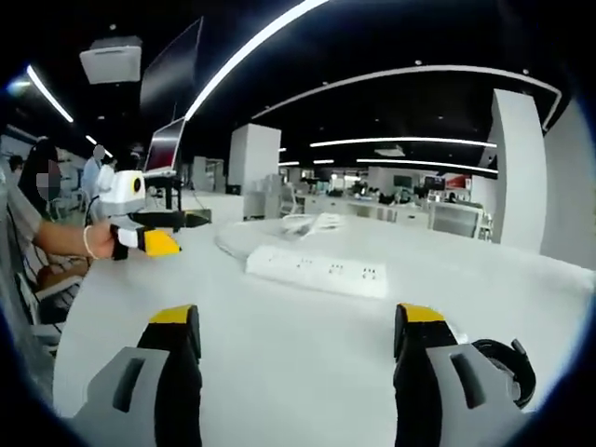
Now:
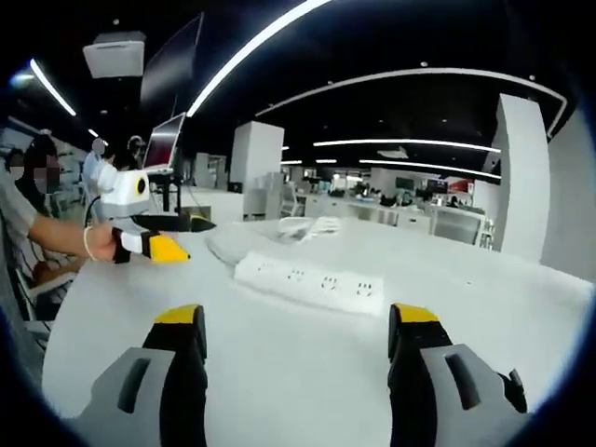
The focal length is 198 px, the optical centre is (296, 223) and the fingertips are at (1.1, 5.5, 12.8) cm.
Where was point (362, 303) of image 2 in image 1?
[367, 286]
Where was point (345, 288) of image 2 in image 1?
[350, 273]
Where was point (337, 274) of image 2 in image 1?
[343, 261]
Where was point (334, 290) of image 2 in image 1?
[341, 275]
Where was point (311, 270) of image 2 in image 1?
[319, 258]
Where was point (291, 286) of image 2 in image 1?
[299, 274]
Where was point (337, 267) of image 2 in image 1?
[342, 257]
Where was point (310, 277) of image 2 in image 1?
[318, 265]
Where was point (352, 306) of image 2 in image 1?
[357, 290]
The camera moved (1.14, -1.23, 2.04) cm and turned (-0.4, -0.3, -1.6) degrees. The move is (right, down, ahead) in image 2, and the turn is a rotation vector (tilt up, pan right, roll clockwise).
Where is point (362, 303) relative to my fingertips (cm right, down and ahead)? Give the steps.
In image 1: (367, 286)
Lens distortion: too large to triangulate
Estimated depth: about 20.8 cm
Right of the camera: about 7.6 cm
Down from the camera: about 9.3 cm
Offset = (right, down, depth) - fingertips = (7.6, 9.3, 20.8) - (1.1, 5.5, 12.8) = (6.5, 3.8, 8.0) cm
Would closing now pinch that exact spot? no
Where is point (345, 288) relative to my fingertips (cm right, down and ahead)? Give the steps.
In image 1: (350, 273)
Lens distortion: small
Without the rotation = (350, 273) rotated by (0.4, 0.3, 1.6) degrees = (350, 273)
Shift in y = 273 - 288 = -15 px
Pixels from centre = 273 - 223 = 50 px
Depth = (focal length * move down - pixels from centre * move ahead) / shift = (198 * (-1.23) - 50 * 2.04) / (-15) = (-243.54 - 102) / (-15) = -345.54 / (-15) = 23.0 cm
Right of the camera: about 6.0 cm
Down from the camera: about 8.1 cm
Offset = (right, down, depth) - fingertips = (6.0, 8.1, 23.0) - (1.1, 5.5, 12.8) = (4.9, 2.6, 10.2) cm
Would closing now pinch that exact spot? no
